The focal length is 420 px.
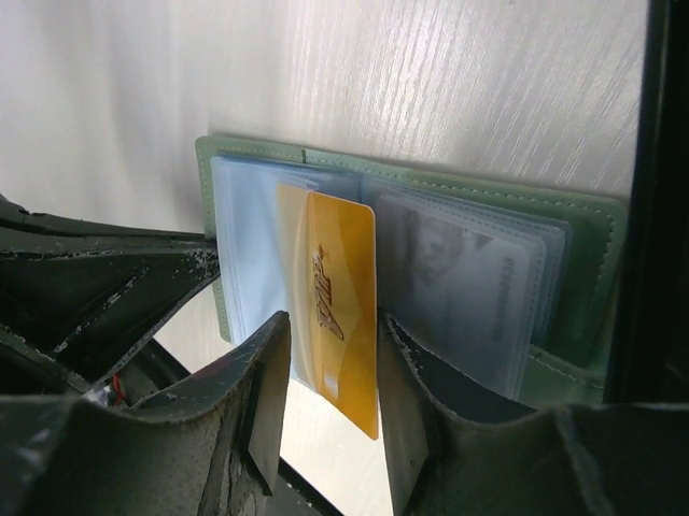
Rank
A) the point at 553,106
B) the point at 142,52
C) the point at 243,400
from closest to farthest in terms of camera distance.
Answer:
the point at 243,400
the point at 553,106
the point at 142,52

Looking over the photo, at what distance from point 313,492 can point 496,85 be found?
231mm

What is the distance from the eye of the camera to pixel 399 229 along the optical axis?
138 mm

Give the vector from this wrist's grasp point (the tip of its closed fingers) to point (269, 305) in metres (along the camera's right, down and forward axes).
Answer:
(-0.029, -0.001, 0.036)

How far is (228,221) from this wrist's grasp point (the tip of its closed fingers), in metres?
0.07

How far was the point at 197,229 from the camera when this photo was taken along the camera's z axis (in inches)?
8.61

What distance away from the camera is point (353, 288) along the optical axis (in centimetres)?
14.0

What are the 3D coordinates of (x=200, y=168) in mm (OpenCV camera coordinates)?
(-67, -43, 195)

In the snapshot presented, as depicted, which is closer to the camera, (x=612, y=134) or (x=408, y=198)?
(x=612, y=134)

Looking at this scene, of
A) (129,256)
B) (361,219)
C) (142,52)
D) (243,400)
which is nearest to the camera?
(243,400)

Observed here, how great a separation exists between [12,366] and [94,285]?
0.04 m

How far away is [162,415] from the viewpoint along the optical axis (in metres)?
0.06

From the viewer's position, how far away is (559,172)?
107mm

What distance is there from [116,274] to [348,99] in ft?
0.38

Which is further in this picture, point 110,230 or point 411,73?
point 110,230

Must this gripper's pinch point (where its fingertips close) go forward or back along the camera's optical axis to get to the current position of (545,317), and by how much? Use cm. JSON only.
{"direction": "back", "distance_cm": 3.0}

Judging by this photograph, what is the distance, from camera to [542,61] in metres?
0.10

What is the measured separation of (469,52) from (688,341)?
0.271ft

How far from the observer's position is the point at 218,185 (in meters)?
0.18

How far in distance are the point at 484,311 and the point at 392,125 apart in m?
0.06

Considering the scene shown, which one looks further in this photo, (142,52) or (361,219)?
(142,52)

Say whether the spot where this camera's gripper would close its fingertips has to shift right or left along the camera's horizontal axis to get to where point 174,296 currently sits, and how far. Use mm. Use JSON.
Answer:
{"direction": "left", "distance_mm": 73}

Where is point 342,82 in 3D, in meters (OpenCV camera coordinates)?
(0.000, -0.058, 0.136)

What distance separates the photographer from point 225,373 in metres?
0.09

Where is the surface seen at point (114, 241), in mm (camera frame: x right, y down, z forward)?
(-95, -8, 174)

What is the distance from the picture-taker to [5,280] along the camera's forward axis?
0.15m

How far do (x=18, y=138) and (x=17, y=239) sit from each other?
240 millimetres
